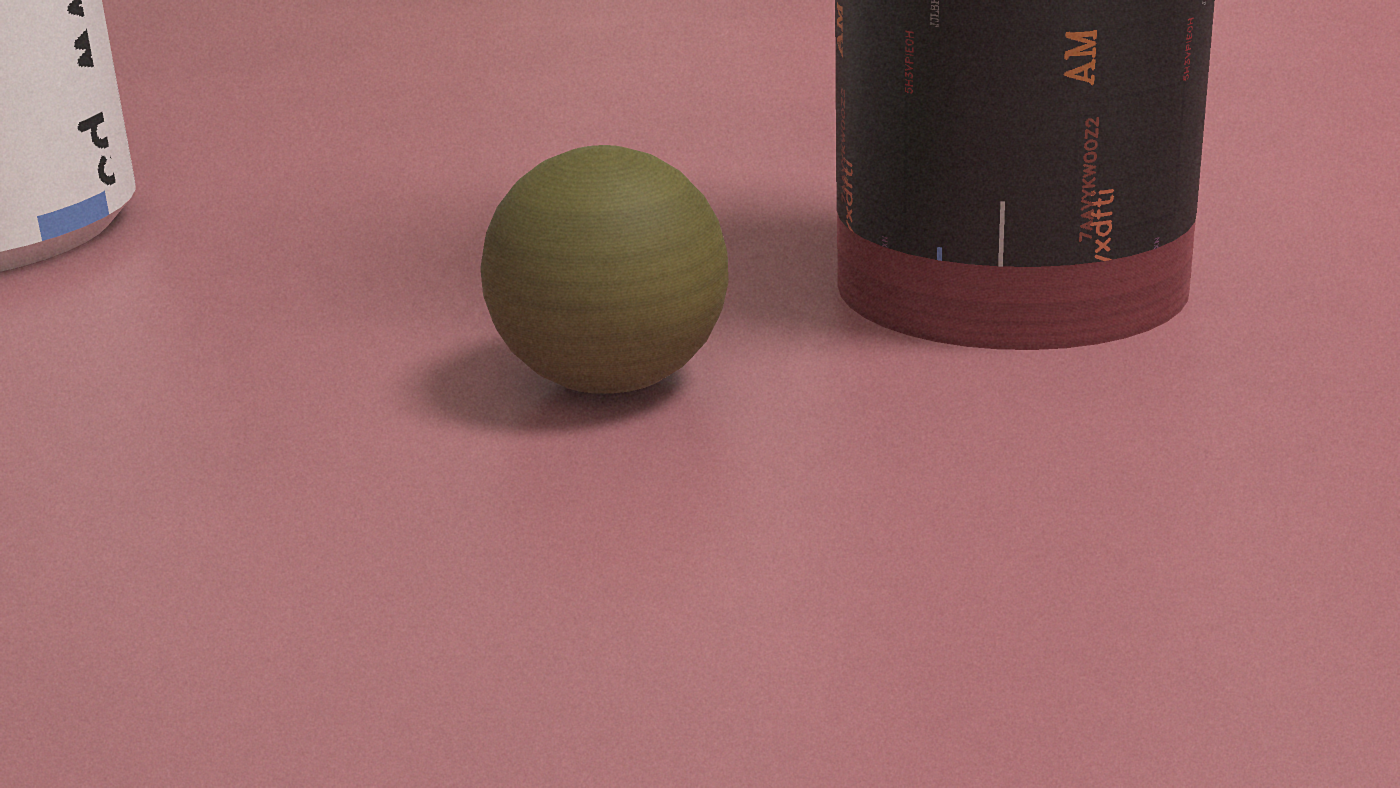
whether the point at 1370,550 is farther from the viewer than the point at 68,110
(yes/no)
No
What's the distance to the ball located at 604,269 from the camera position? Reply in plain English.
About 25.4 cm from the camera.
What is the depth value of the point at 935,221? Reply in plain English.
28.4 cm.
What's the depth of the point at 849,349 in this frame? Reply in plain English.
About 29.2 cm from the camera.
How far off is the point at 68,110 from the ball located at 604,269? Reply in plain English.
Just about 14.9 cm.
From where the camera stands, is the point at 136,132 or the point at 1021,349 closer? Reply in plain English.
The point at 1021,349, by the look of it.
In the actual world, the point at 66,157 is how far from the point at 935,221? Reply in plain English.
The distance is about 17.9 cm.
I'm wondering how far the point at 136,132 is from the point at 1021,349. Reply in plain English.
I'd say 26.0 cm.
